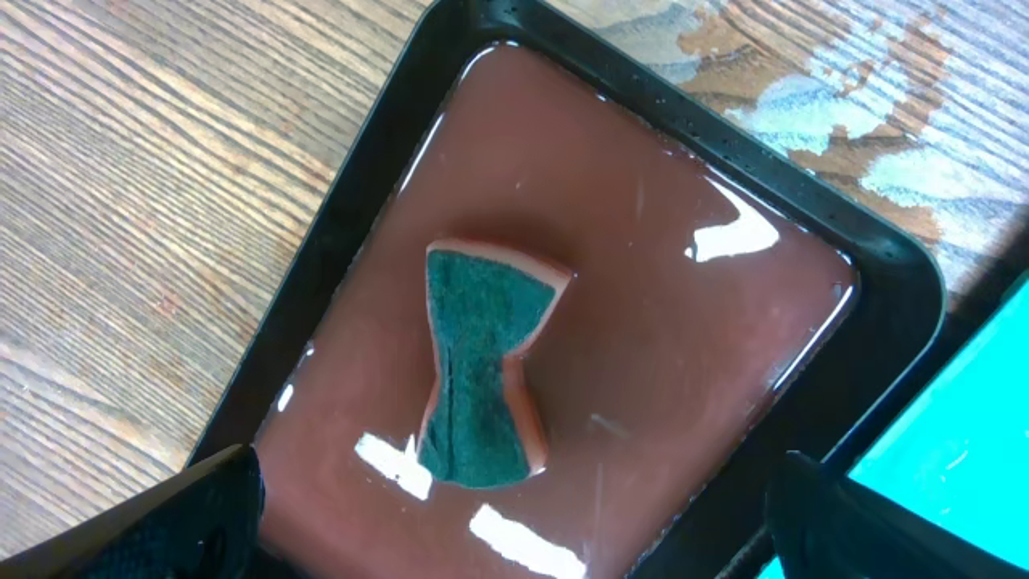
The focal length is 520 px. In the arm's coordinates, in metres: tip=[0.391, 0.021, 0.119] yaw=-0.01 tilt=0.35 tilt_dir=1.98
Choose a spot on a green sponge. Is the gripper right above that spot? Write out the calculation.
Green sponge: at (494, 288)
Where the gripper would land: (557, 332)
Error right in the image ≈ -0.021 m
Error up in the image ≈ 0.022 m
Image right, in the arm's axes = (cos(yaw), sin(yaw)) = (cos(-0.01), sin(-0.01)) = (1.000, -0.010)
Image up, in the arm's axes = (-sin(yaw), cos(yaw)) = (0.010, 1.000)
Move = error right × image right + error up × image up = -0.021 × (1.000, -0.010) + 0.022 × (0.010, 1.000) = (-0.021, 0.022) m
Target = tip + move = (0.391, 0.021) + (-0.021, 0.022) = (0.370, 0.043) m
Length of the move = √((-0.021)² + 0.022²) = 0.030 m
Lined up (within 0.02 m)? 0.030 ≥ 0.02, so no
